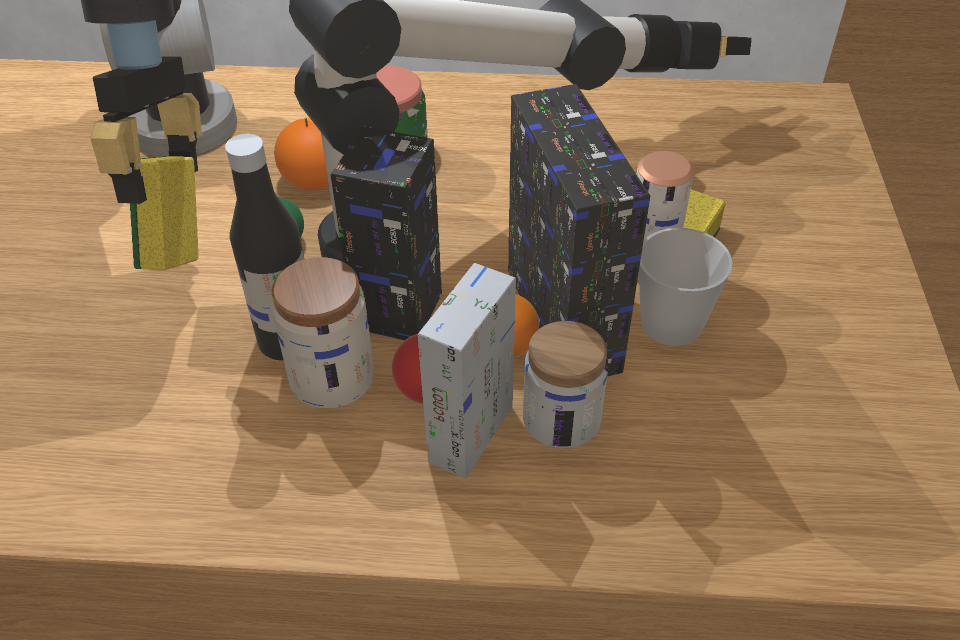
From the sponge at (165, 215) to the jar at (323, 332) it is 20.9 cm.
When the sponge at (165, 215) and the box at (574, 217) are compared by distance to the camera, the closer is the box.
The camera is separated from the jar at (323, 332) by 79.9 cm.
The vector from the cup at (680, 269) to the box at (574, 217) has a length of 23.2 cm.
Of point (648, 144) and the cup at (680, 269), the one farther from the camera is point (648, 144).
